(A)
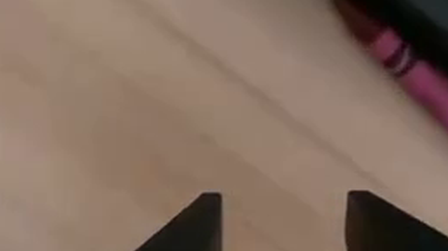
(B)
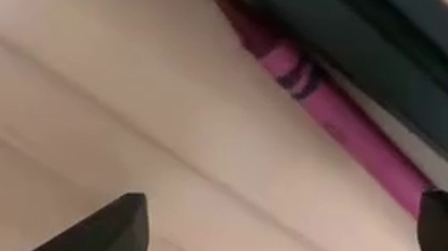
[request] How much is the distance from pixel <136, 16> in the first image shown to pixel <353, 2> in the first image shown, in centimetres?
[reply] Best guess: 5.5 cm.
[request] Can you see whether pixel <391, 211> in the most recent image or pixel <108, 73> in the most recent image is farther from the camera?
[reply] Pixel <391, 211> in the most recent image sits farther back.
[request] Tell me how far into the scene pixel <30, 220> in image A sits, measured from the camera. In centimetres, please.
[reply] 13.5 cm.
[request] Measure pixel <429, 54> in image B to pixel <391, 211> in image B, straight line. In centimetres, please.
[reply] It comes to 4.4 cm.
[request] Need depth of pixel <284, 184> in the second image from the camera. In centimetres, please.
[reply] Roughly 12.6 cm.
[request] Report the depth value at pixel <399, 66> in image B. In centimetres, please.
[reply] It's about 10.5 cm away.
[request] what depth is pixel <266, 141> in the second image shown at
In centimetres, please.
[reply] I'd say 12.2 cm.
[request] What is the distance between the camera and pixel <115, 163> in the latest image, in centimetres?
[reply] Close to 11.7 cm.
